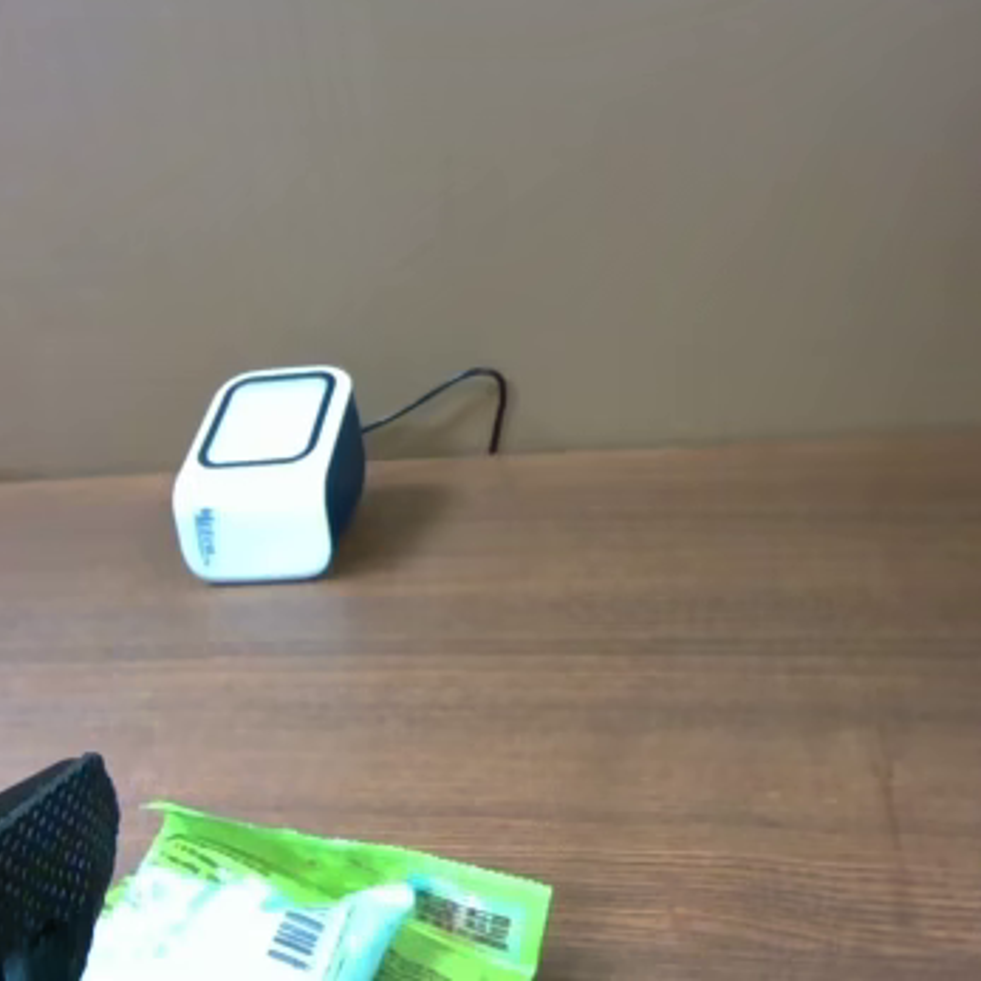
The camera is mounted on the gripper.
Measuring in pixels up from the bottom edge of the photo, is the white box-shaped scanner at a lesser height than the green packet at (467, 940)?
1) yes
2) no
2

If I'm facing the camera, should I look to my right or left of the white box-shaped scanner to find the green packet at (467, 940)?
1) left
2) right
1

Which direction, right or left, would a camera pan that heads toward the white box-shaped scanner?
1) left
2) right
1

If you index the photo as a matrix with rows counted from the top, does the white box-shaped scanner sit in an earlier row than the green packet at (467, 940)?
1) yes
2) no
1

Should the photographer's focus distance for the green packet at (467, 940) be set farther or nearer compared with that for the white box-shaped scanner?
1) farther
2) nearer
2

